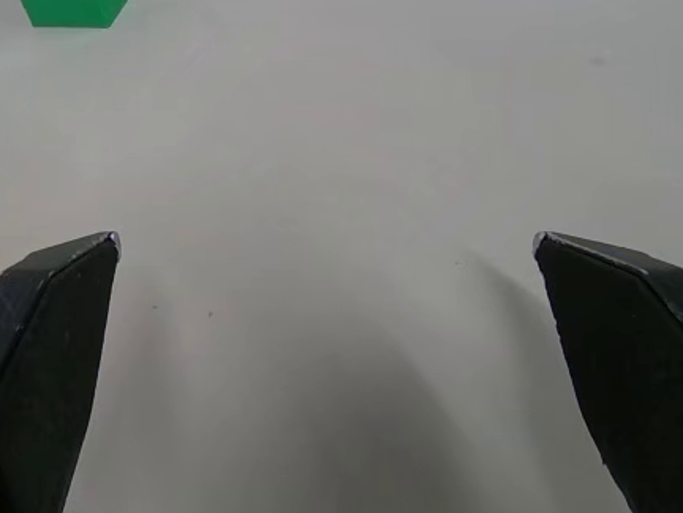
Give me the depth of the surface at [471, 450].
approximately 11.4 centimeters
Can you tell me which is farther away, the surface at [454, 314] or the surface at [653, 456]?
the surface at [454, 314]
What depth does the camera see the surface at [203, 434] at?
approximately 11.7 centimeters
distance camera the surface at [301, 396]
approximately 12.2 centimeters
Depth-wise, which is further back, the surface at [408, 501] or the surface at [606, 282]?
the surface at [408, 501]
